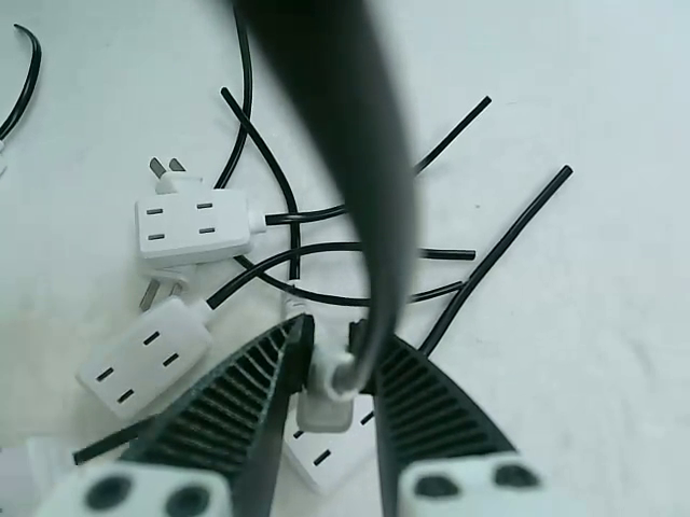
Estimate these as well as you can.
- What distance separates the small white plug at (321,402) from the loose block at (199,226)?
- 120 mm
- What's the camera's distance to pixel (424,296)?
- 222 mm
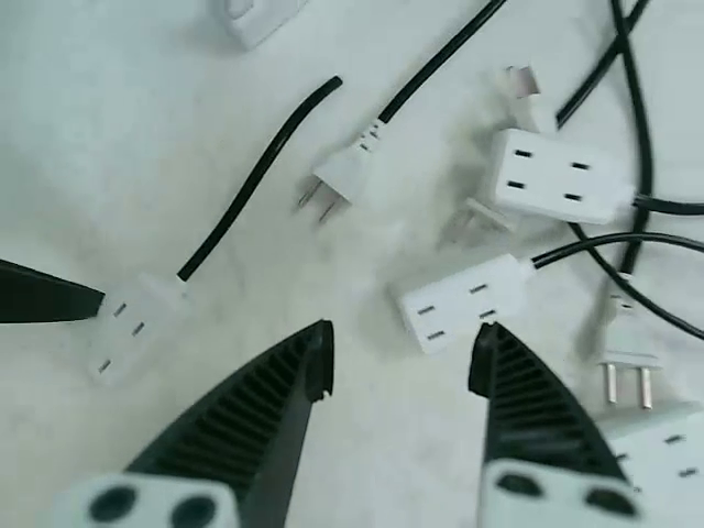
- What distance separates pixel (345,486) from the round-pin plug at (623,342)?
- 129 mm
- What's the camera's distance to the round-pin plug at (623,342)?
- 200 mm
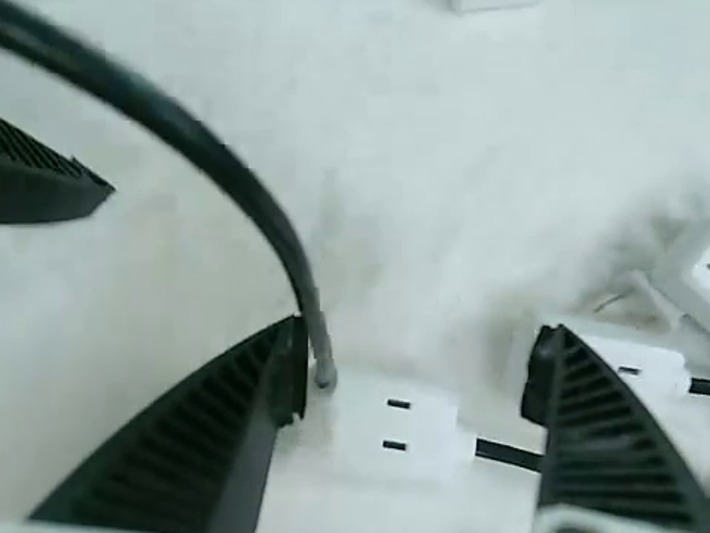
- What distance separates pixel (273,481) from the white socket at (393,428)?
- 40 mm
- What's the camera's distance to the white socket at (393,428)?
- 212 mm
